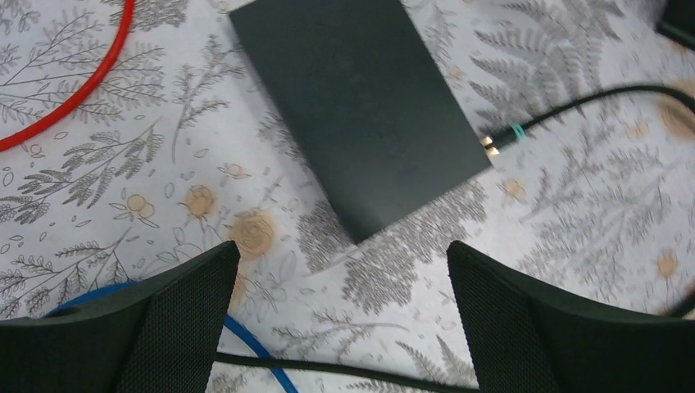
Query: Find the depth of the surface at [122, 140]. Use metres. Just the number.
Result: 0.221
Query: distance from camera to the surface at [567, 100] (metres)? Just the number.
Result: 0.256
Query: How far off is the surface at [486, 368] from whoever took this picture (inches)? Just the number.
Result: 4.3
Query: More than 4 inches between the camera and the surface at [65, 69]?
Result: Yes.
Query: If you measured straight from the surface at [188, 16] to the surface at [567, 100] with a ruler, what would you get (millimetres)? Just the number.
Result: 271
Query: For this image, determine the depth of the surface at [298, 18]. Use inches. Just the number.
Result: 8.3
